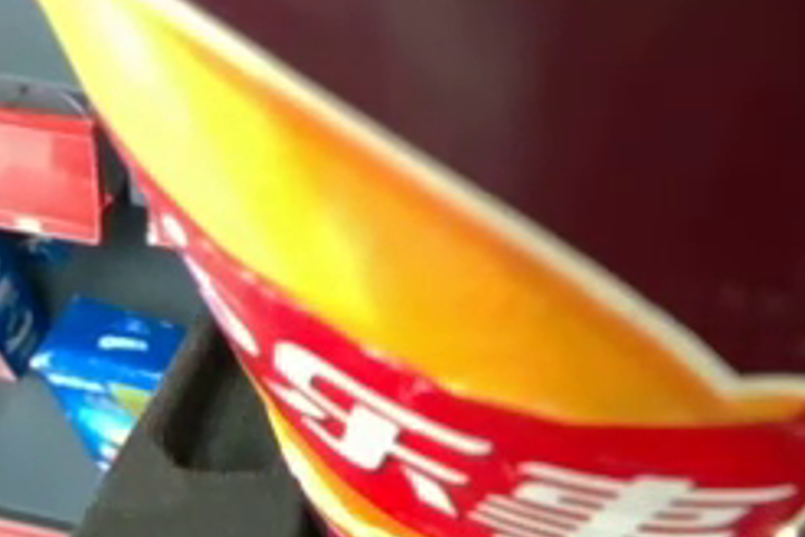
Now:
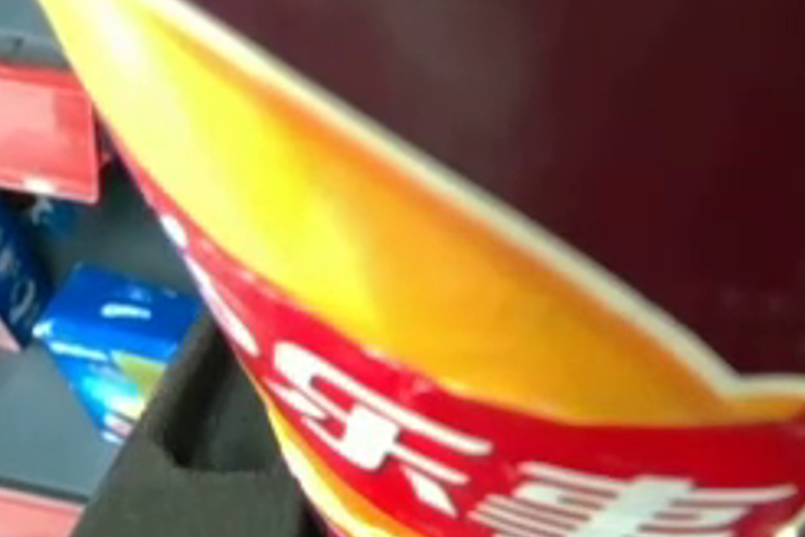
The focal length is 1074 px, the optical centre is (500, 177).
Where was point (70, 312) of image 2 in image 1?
[67, 344]
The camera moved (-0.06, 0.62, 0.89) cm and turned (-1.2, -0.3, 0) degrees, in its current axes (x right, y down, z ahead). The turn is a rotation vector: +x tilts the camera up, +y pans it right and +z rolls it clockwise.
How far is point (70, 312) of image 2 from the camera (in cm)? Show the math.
Match in image 1: (67, 344)
Lens distortion: small
With the camera's turn undone = (67, 344) rotated by (1.2, 0.3, 0) degrees = (75, 321)
Disparity in y = 321 - 312 = 9 px, too small to triangulate
Depth by eye ≈ 61.8 cm
